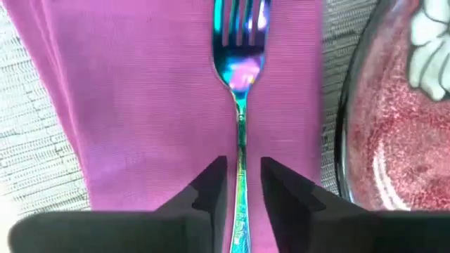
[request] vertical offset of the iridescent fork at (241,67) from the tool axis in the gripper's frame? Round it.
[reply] For the arm to point straight at the iridescent fork at (241,67), its up/down shift in gripper coordinates is 5 centimeters up.
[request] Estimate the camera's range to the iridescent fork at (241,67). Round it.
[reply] About 10 centimeters from the camera.
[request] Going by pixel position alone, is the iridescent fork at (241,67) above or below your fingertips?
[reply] In the 2D image, the iridescent fork at (241,67) is above the fingertips.
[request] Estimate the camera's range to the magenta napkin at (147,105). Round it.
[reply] About 11 centimeters from the camera.
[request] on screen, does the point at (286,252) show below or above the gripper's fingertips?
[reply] The point at (286,252) appears below the gripper's fingertips in the shot.
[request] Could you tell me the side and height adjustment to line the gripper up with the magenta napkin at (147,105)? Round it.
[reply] 5 centimeters left and 3 centimeters up in the tool frame.
